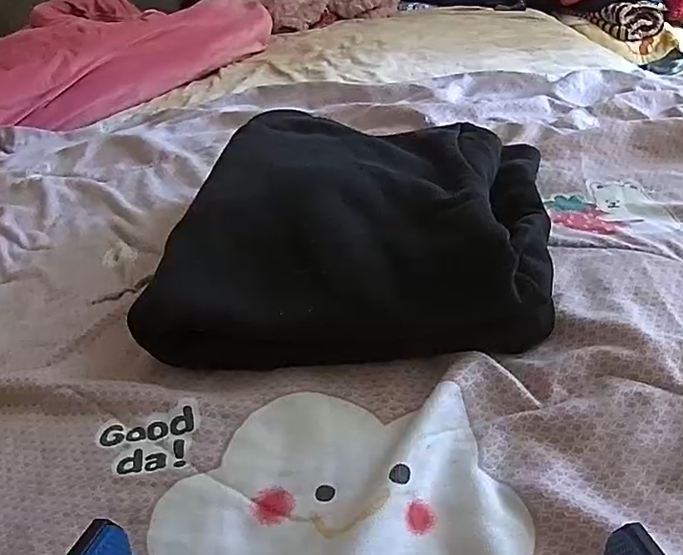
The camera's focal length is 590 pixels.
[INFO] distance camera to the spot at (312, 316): 24.9 cm
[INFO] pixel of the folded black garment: (352, 243)
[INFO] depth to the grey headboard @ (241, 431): Not in this picture
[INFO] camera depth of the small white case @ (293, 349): Not in frame
